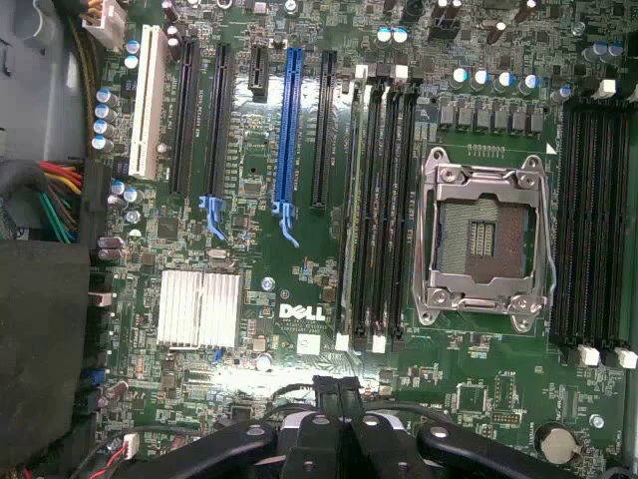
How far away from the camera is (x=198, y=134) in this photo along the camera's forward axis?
24.6cm

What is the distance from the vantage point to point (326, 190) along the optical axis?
0.808 feet

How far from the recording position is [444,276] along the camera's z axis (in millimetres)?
242

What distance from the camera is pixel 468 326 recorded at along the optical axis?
24.6cm

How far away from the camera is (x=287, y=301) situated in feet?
0.801

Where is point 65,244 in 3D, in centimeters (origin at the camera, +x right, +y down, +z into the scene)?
(-13.7, 0.0, 21.1)

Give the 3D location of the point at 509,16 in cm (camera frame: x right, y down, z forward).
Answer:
(12.5, -14.8, 25.2)

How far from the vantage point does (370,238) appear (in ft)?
0.804

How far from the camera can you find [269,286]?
24.4cm

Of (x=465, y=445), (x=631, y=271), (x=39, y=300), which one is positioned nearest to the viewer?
(x=465, y=445)

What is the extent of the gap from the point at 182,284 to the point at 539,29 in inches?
11.13

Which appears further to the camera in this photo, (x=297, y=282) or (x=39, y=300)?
(x=297, y=282)

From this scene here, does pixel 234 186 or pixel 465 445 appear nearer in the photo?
pixel 465 445

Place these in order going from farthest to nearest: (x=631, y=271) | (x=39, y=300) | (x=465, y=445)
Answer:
(x=631, y=271)
(x=39, y=300)
(x=465, y=445)

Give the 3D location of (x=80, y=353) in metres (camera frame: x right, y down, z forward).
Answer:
(-0.132, 0.061, 0.215)

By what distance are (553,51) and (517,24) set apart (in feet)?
0.096

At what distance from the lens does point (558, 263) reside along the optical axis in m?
0.244

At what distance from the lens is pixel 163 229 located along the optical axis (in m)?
0.243

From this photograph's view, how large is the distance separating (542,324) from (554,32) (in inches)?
7.49

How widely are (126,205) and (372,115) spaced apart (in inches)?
6.45

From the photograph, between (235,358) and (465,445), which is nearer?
(465,445)

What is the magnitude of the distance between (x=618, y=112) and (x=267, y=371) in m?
0.274

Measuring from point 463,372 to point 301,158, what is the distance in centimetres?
16.8
